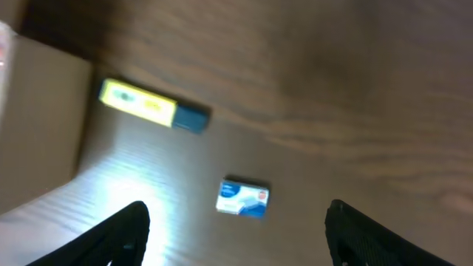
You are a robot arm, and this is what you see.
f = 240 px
[request] Which direction, left or right as seen in the image, should the packet at column 242, row 199 be nudged to get it farther from the marker at column 151, row 105?
[A] left
[B] right
[reply] [B] right
[request] To swap the places of the packet at column 242, row 199 and the marker at column 151, row 105, which way in the image must the marker at column 151, row 105 move, right or left?
[A] right
[B] left
[reply] [A] right
